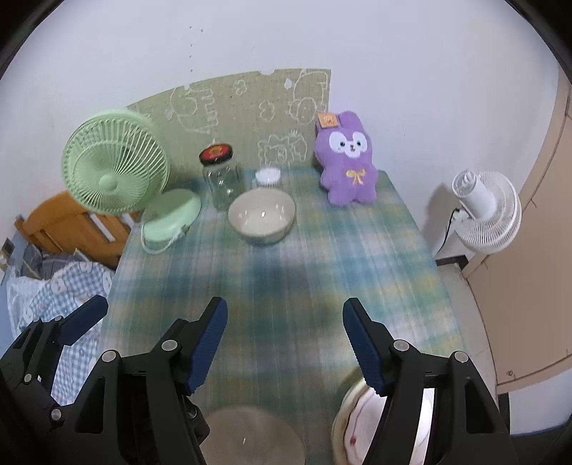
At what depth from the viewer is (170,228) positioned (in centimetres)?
45.1

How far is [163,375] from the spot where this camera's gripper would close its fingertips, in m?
0.085

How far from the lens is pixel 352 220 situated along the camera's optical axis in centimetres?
45.7

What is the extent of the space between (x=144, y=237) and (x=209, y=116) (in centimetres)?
32.8

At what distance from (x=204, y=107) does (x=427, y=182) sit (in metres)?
0.715

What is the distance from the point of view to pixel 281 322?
0.334 metres

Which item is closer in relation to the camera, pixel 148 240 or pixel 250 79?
pixel 250 79

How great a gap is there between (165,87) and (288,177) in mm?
389

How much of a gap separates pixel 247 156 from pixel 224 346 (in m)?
0.448

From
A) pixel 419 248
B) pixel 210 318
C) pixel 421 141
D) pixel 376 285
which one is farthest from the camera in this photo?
pixel 421 141

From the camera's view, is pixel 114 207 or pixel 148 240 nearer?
pixel 114 207

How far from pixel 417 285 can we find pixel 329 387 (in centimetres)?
24.1

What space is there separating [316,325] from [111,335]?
0.401 metres

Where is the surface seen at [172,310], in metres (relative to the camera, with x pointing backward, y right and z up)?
(-0.350, -0.203, -0.119)

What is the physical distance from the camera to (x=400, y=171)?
59.1 centimetres

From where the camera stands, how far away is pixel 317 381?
0.273 metres

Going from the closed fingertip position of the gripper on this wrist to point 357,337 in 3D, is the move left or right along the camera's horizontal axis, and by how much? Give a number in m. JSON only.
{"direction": "right", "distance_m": 0.033}

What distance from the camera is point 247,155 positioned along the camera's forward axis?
0.532 m

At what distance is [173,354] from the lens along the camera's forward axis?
67 mm

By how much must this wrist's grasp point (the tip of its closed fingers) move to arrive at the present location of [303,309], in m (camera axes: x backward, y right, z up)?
(-0.215, 0.029, -0.069)

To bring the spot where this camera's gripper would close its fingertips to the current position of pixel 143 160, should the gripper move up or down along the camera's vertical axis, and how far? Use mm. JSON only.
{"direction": "up", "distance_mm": 169}

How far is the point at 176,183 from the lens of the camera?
1.856ft

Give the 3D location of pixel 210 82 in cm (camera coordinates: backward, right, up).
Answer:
(-36.5, -16.2, 35.4)

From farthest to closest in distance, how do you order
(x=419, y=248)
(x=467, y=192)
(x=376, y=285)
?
(x=467, y=192)
(x=419, y=248)
(x=376, y=285)

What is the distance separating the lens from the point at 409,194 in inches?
26.32

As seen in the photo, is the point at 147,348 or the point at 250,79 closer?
the point at 147,348

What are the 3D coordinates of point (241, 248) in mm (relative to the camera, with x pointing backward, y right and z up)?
(-428, -83, -7)
